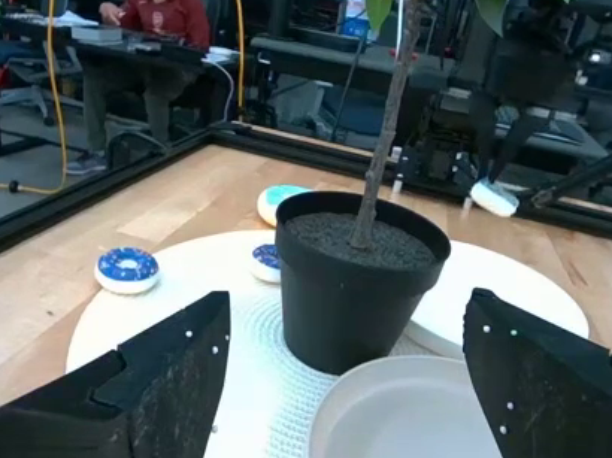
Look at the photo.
If the gripper swept sideways toward the blue-iced donut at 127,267, which of its sides, right or left, would the gripper reach first, as seen from the camera?
right

Assuming grippers parked at each side edge of the image and the closer one picks things up, will the left gripper pick up the blue-iced donut?
yes

Where should a text box go to avoid covering the white plate at 399,436, right or left?
left

